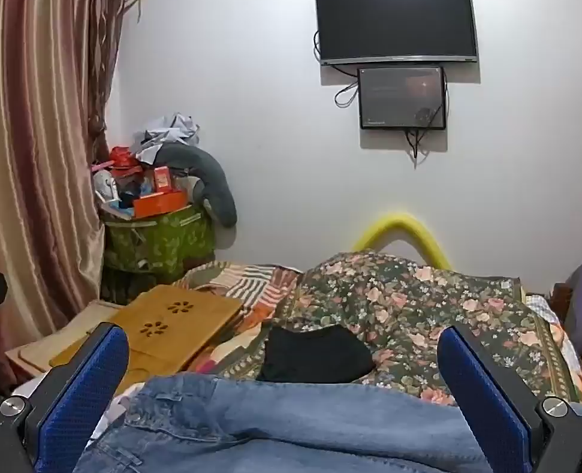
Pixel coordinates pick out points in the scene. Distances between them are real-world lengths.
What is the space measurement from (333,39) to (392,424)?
5.186 ft

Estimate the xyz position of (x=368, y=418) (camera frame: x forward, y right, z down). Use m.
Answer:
(0.488, 0.115, 0.267)

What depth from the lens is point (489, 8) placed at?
126.8 cm

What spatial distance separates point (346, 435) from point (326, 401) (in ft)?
0.29

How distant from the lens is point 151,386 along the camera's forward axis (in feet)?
1.95

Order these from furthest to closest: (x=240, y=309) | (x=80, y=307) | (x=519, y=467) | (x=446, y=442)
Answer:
1. (x=80, y=307)
2. (x=240, y=309)
3. (x=446, y=442)
4. (x=519, y=467)

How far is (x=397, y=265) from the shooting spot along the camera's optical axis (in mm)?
1017

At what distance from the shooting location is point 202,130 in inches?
77.11

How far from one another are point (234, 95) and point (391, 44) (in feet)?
2.79

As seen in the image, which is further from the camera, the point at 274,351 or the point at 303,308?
the point at 303,308

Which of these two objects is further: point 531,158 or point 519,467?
point 531,158

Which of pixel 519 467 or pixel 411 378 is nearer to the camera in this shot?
pixel 519 467

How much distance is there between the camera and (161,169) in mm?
1704

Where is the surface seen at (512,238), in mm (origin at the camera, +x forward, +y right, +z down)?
(1556, 1072, 19)

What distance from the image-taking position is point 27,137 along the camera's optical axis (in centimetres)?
137.7

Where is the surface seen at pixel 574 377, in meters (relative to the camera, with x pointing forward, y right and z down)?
(0.531, 0.562, 0.283)

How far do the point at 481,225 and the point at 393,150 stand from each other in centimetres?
55.6

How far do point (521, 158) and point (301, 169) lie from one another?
1088mm

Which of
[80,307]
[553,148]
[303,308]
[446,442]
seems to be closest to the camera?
[446,442]

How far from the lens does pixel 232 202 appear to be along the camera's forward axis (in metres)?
1.95

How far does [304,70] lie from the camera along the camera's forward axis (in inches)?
66.01

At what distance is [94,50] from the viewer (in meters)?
1.73

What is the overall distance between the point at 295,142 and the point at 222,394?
1.43m
